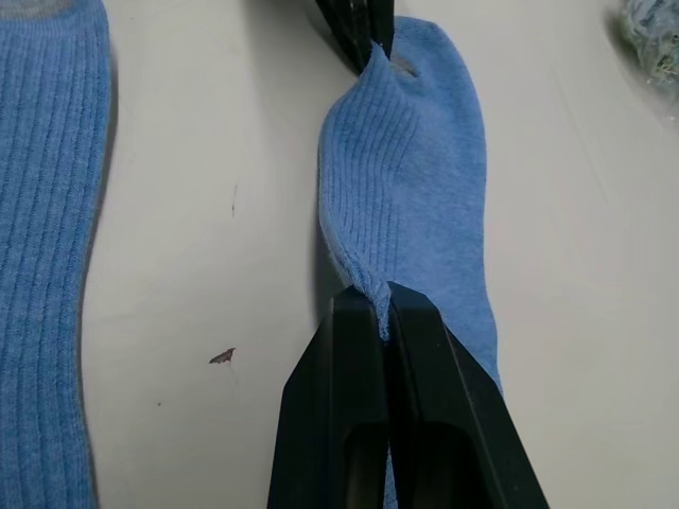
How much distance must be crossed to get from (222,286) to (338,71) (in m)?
0.11

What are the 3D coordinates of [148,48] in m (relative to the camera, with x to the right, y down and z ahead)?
(-0.064, -0.069, 0.138)

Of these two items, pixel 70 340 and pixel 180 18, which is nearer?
pixel 70 340

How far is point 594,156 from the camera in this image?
277 mm

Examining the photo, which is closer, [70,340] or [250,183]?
[70,340]

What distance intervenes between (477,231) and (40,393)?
0.15m

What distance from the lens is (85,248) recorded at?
103 mm

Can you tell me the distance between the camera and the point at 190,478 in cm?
9.9

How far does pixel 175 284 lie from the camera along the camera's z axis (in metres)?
0.11

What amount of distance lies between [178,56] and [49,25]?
37 mm

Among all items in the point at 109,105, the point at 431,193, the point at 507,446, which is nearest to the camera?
the point at 507,446

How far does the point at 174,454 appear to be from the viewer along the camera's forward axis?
99 mm

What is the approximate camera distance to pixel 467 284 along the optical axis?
0.492 ft

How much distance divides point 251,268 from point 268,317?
0.052 feet

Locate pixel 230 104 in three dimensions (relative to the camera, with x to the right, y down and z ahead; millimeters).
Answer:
(-38, -52, 145)

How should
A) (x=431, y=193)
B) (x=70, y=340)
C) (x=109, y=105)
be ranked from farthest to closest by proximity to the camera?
(x=431, y=193) → (x=109, y=105) → (x=70, y=340)

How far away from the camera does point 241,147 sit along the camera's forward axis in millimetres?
140

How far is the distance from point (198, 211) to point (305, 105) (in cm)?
6.5

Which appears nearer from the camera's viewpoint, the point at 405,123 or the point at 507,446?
the point at 507,446

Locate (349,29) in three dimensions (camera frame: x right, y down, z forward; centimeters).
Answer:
(0.5, -9.5, 17.5)

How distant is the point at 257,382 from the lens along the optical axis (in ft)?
0.38

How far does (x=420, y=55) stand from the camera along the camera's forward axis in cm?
20.1

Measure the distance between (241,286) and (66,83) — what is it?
0.249 ft
